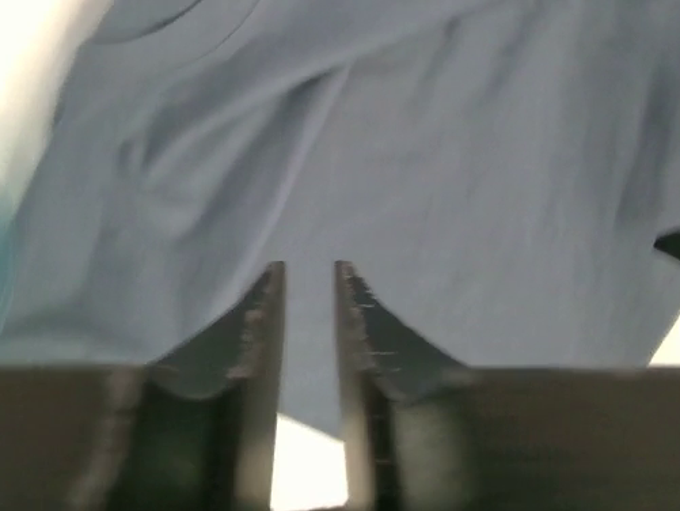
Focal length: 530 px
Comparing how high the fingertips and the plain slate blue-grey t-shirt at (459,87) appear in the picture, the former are lower.
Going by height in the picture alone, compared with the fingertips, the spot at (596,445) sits lower.
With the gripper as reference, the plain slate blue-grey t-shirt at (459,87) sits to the right.
